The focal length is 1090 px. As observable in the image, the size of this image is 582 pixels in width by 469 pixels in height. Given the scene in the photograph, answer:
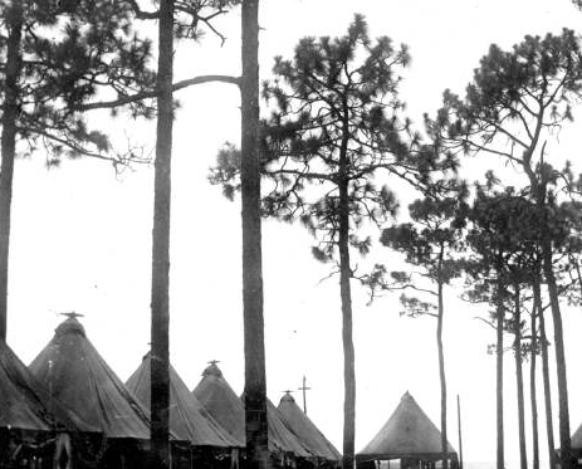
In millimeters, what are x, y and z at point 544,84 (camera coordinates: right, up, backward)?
(7011, 4130, -30052)

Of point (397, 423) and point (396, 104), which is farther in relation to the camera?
point (397, 423)

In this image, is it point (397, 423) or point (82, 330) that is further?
point (397, 423)

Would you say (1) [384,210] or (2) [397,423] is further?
(2) [397,423]

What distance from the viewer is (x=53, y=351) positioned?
2562 cm

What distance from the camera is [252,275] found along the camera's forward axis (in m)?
18.3

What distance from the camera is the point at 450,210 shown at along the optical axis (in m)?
33.3

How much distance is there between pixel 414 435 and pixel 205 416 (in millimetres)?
20285

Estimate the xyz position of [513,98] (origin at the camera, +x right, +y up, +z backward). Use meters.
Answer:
(6.20, 3.78, -30.36)

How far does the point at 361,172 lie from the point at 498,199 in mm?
9239

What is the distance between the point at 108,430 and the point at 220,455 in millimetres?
7924

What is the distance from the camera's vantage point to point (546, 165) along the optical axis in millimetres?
30215

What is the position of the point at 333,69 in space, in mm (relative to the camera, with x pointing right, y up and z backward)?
(1039, 3995, -26527)

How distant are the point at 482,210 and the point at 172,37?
73.3 ft

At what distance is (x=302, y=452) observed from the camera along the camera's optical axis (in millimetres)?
42898

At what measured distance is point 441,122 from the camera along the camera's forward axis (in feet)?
104

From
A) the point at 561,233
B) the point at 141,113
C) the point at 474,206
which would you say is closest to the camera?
the point at 141,113

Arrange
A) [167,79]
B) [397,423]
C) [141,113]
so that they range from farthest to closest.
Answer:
[397,423], [141,113], [167,79]

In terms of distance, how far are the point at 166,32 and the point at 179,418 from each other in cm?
1581

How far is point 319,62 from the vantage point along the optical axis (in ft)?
86.8

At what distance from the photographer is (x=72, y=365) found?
25119 mm

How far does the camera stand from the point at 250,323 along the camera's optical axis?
1817 cm

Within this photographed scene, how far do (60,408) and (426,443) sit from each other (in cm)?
3143
